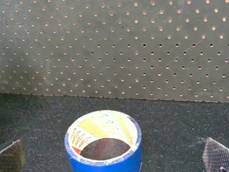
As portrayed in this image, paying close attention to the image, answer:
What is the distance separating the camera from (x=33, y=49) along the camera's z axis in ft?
1.223

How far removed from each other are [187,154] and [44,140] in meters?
0.206

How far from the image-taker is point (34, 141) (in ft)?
1.025

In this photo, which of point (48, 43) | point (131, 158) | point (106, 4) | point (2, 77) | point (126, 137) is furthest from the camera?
point (2, 77)

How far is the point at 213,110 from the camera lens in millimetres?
337

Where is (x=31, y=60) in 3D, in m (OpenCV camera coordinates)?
(-0.158, -0.049, 0.385)

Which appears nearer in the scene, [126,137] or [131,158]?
[131,158]

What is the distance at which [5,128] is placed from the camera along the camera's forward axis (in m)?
0.342

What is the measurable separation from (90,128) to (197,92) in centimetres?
19.5

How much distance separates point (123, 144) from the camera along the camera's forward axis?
292 mm

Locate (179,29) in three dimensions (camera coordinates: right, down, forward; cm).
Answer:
(10.0, -8.6, 30.8)

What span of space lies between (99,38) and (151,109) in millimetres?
150

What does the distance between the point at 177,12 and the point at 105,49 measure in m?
0.128

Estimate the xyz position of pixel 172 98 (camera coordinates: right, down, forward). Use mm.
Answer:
(104, 22, 365)

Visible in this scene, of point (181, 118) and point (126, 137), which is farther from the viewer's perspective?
point (181, 118)

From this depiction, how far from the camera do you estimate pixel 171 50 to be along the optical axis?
325mm

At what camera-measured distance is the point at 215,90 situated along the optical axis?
343 millimetres

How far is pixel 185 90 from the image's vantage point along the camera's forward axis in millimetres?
352

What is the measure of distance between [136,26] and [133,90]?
0.382 feet

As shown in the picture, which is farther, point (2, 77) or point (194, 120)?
point (2, 77)

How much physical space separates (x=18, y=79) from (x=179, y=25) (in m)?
0.321

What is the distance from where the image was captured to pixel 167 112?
34.3 cm

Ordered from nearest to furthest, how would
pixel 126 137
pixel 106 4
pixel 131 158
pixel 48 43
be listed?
pixel 131 158 < pixel 126 137 < pixel 106 4 < pixel 48 43
